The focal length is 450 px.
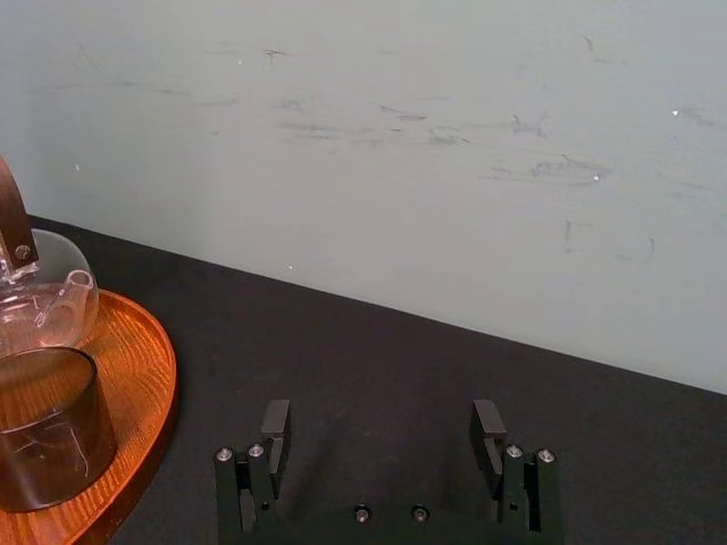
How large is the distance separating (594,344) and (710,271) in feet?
0.338

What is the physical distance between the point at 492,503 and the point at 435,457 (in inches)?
1.69

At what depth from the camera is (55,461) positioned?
0.736 feet

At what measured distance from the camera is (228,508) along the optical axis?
0.138m

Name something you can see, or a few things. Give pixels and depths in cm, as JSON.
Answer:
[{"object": "tray", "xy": [138, 376], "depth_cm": 32.7}]

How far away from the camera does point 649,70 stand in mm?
302

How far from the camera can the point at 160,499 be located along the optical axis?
0.812 ft

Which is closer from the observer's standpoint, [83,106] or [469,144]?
[469,144]

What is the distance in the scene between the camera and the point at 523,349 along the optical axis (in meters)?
0.395

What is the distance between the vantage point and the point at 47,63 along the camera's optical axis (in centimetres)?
49.3

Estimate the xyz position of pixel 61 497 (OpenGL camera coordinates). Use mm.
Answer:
(-161, -116, -235)

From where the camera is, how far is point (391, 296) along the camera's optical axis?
44.5 centimetres

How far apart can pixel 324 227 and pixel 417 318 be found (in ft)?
0.416

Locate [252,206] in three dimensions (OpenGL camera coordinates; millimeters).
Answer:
(-118, 76, -463)

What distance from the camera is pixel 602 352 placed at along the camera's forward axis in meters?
0.391

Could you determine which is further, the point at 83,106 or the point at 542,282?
the point at 83,106

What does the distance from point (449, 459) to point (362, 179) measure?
24.6 centimetres

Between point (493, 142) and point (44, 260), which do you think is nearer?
point (44, 260)
